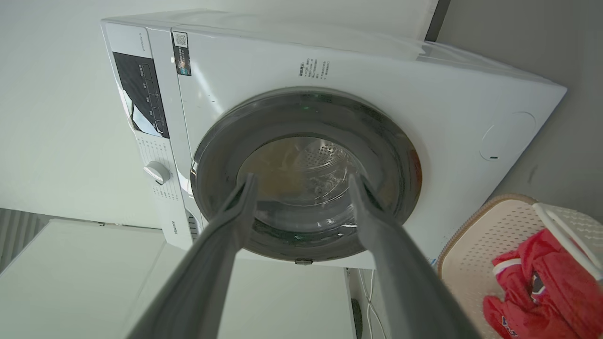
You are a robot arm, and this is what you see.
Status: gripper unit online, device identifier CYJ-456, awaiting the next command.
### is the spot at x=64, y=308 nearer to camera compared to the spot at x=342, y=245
no

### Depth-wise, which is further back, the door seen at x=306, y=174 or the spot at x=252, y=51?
the door seen at x=306, y=174

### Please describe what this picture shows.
The picture, which appears turned on its side, shows a white front-loading washing machine with a round door behind two gripper fingers, along with a light-coloured basket containing red fabric items at the lower right.

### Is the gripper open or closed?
It is open.

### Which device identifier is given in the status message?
CYJ-456

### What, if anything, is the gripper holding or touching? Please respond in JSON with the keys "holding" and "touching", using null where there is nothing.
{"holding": null, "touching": null}

